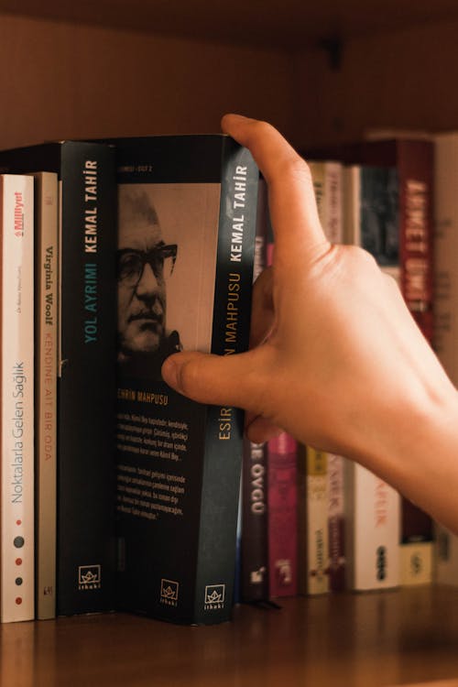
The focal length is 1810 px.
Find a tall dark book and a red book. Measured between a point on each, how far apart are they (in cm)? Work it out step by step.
Tall dark book: at (169, 319), depth ≈ 77.9 cm
Red book: at (282, 515), depth ≈ 84.0 cm
Difference in the image plane ≈ 10.3 cm
Depth difference = 84.0 - 77.9 = 6.1 cm
Straight-line distance = √(difference in the image plane² + depth difference²) = √(10.3² + 6.1²) = 12.0 cm
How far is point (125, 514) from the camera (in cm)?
80.2
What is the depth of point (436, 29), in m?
0.966
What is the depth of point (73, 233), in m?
0.781
